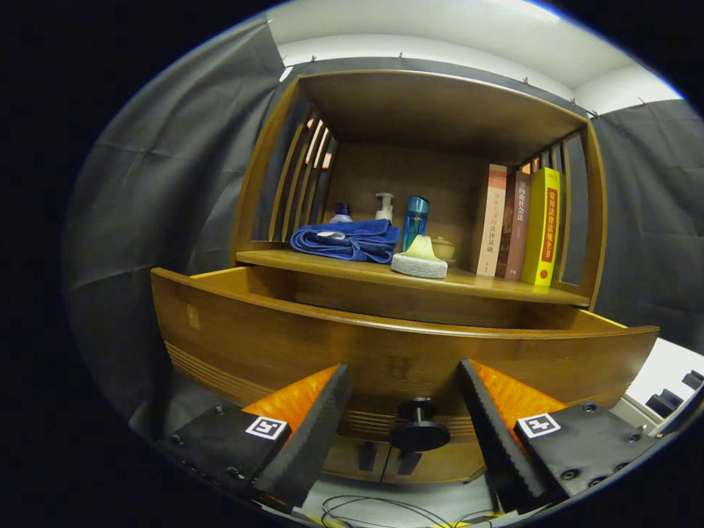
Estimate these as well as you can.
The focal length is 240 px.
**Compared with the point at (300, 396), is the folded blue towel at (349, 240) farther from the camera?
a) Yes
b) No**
a) Yes

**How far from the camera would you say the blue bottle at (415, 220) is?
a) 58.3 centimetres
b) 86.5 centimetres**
a) 58.3 centimetres

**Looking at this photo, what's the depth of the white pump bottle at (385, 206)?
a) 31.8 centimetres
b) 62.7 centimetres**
b) 62.7 centimetres

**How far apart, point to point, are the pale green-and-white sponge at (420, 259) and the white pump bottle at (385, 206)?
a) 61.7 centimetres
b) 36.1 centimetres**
b) 36.1 centimetres

